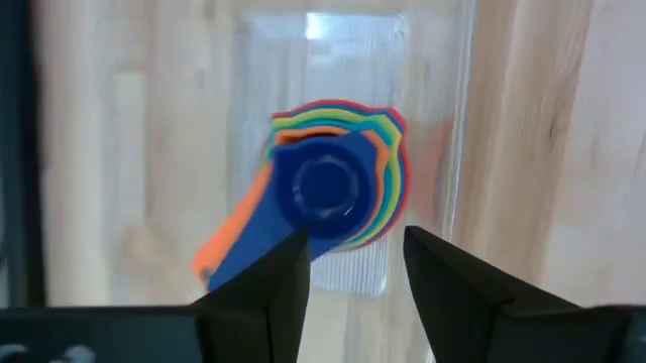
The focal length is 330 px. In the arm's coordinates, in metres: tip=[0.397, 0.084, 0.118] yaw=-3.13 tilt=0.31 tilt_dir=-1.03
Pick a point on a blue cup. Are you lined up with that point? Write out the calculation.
Blue cup: pixel (325, 187)
Where the gripper would land: (363, 216)
Gap right in the picture ≈ -0.019 m
Gap up in the picture ≈ 0.014 m
Picture right, in the arm's axes = (cos(yaw), sin(yaw)) = (cos(-3.13), sin(-3.13)) = (-1.000, -0.012)
Picture up, in the arm's axes = (-sin(yaw), cos(yaw)) = (0.012, -1.000)
Move = gap right · picture right + gap up · picture up = -0.019 · (-1.000, -0.012) + 0.014 · (0.012, -1.000) = (0.019, -0.014) m
New position = tip + move = (0.397, 0.084) + (0.019, -0.014) = (0.416, 0.070) m
Length of the move = √(0.019² + (-0.014)²) = 0.024 m
Lined up (within 0.02 m)? 0.024 ≥ 0.02, so no
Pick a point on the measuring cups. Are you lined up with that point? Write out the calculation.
Measuring cups: pixel (387, 187)
Where the gripper would land: (363, 216)
Gap right in the picture ≈ 0.011 m
Gap up in the picture ≈ 0.014 m
Picture right, in the arm's axes = (cos(yaw), sin(yaw)) = (cos(-3.13), sin(-3.13)) = (-1.000, -0.012)
Picture up, in the arm's axes = (-sin(yaw), cos(yaw)) = (0.012, -1.000)
Move = gap right · picture right + gap up · picture up = 0.011 · (-1.000, -0.012) + 0.014 · (0.012, -1.000) = (-0.011, -0.014) m
New position = tip + move = (0.397, 0.084) + (-0.011, -0.014) = (0.386, 0.070) m
Length of the move = √((-0.011)² + (-0.014)²) = 0.018 m
Lined up (within 0.02 m)? 0.018 < 0.02, so yes
